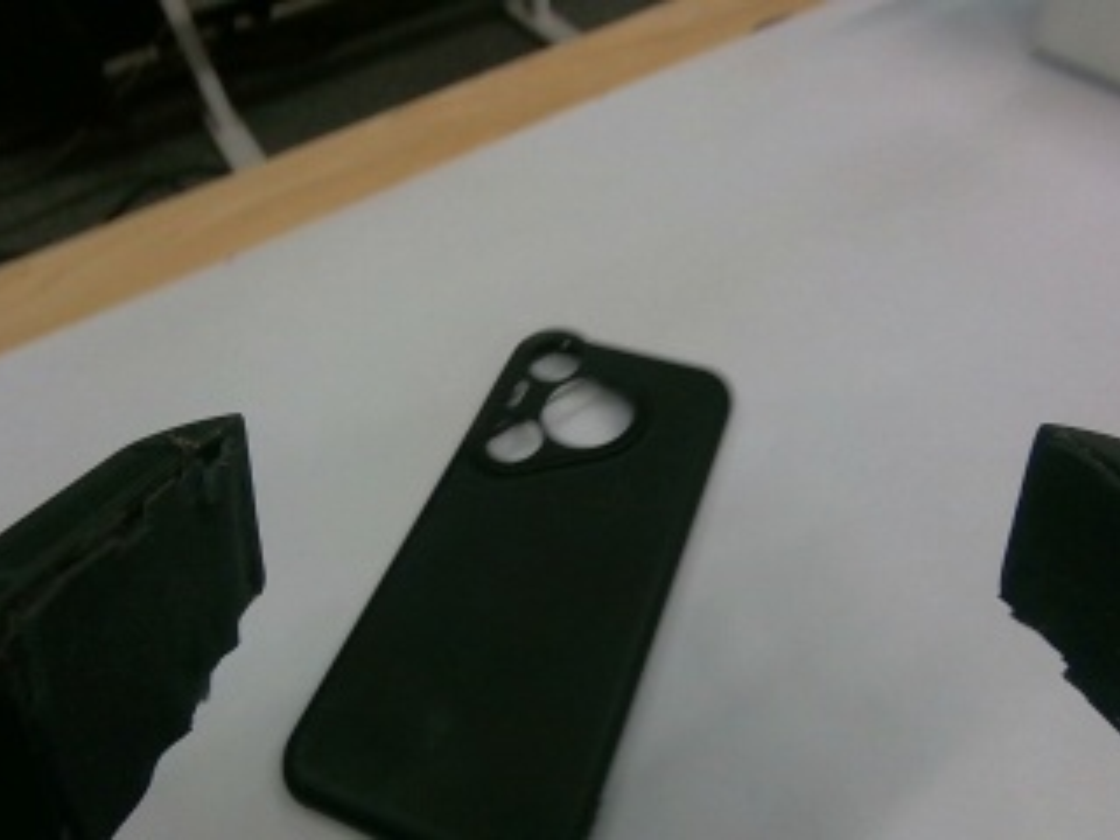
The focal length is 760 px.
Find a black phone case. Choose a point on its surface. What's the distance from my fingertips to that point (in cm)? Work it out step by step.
Where the fingertips would meet: pixel (625, 471), depth ≈ 11.4 cm
Black phone case: pixel (519, 593), depth ≈ 20.8 cm
Forward = object depth − fingertip depth = 20.8 − 11.4 = 9.4 cm
Right of the fingertips ≈ -2.1 cm
Down from the fingertips ≈ 4.0 cm
Straight-line distance = √(forward² + right² + down²) = √(9.4² + (-2.1)² + 4.0²) = 10.4 cm
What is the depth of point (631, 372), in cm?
25.5
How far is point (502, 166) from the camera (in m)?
0.35
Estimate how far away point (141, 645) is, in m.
0.07
